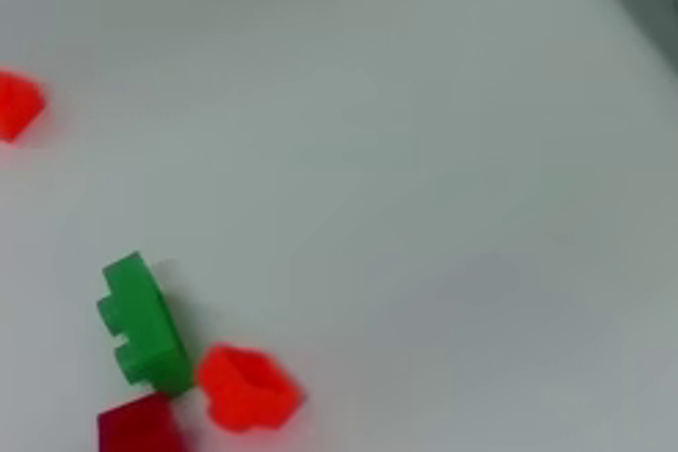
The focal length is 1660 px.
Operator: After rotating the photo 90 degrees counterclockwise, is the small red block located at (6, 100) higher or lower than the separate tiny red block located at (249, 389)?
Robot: lower
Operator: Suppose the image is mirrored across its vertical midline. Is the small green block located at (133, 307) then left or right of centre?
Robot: right
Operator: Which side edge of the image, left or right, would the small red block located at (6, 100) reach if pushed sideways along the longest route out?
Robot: right
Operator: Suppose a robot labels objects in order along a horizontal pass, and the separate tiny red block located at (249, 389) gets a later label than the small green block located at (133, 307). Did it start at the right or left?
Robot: left
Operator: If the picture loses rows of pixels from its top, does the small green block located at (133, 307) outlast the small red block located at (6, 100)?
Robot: yes
